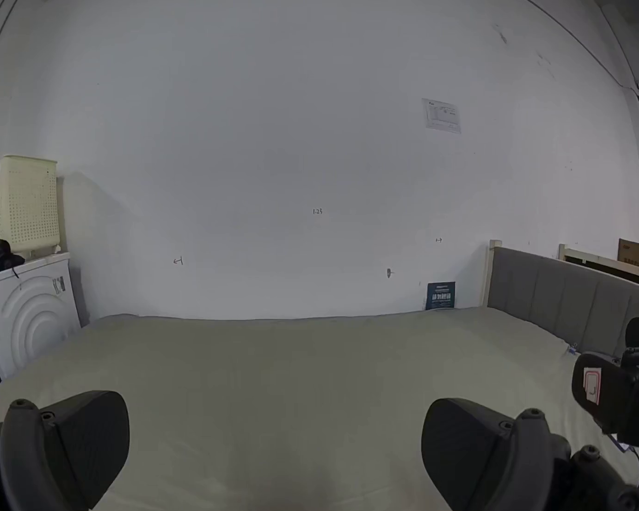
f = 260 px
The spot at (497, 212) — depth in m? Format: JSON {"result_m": 1.270}
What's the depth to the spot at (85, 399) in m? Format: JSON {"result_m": 0.051}
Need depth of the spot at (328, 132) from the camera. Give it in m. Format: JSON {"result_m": 1.094}
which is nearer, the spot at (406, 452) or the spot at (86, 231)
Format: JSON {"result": "spot at (406, 452)"}
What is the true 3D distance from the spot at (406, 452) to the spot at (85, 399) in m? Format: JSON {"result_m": 0.544}
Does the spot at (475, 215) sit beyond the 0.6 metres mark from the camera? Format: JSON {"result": true}
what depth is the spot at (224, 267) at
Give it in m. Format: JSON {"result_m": 1.107}
